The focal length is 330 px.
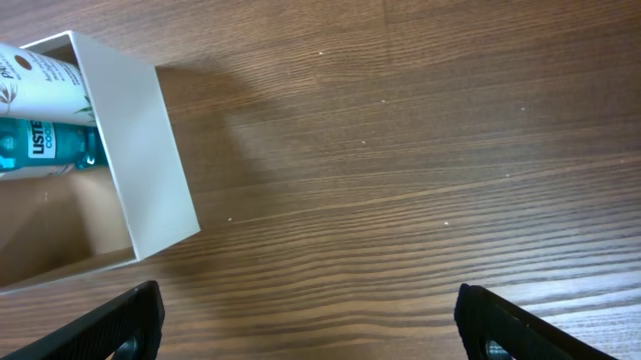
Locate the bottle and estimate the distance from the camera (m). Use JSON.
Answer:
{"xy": [40, 149], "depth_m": 0.271}

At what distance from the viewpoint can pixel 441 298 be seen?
0.328 metres

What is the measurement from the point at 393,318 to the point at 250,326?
153mm

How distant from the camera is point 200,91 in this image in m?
0.340

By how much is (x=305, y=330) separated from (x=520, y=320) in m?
0.312

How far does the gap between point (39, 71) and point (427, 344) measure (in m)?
0.410

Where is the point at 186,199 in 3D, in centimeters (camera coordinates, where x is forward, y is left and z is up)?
(34.2, 13.8, -2.2)

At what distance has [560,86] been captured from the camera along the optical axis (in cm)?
29.9

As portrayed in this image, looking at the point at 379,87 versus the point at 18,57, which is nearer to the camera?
the point at 18,57

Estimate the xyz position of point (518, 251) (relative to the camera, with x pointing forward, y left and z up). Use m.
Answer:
(0.315, -0.196, -0.071)

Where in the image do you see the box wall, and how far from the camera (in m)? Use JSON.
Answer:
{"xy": [140, 149], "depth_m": 0.287}

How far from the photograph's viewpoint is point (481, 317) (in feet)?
0.274

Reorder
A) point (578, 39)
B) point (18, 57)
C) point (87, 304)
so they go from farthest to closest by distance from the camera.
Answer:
1. point (87, 304)
2. point (578, 39)
3. point (18, 57)

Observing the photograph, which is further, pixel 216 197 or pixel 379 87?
pixel 216 197

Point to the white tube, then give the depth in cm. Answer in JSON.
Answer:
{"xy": [40, 80], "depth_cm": 22.6}

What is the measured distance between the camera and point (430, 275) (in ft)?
1.073

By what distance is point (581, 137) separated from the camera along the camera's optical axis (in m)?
0.300

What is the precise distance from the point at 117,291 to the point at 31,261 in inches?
3.58

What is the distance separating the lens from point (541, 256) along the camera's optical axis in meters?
0.313

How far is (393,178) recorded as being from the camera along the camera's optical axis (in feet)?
1.063
